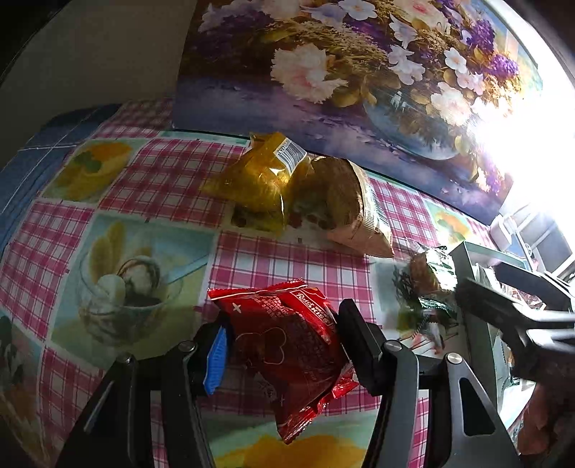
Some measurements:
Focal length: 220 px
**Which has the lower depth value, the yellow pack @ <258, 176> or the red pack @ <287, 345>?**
the red pack

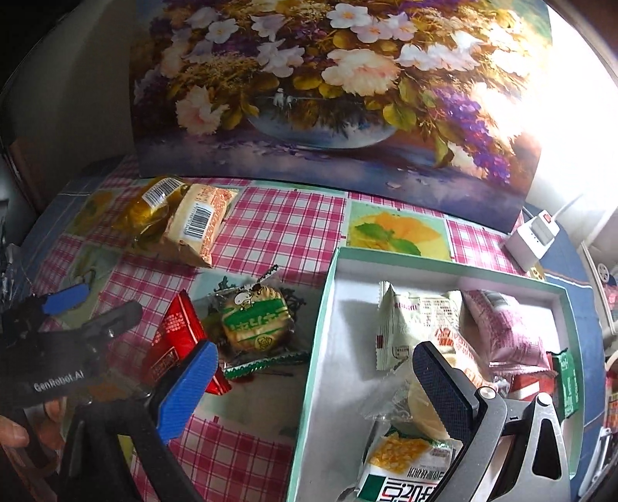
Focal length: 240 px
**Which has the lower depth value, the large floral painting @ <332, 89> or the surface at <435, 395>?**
the surface at <435, 395>

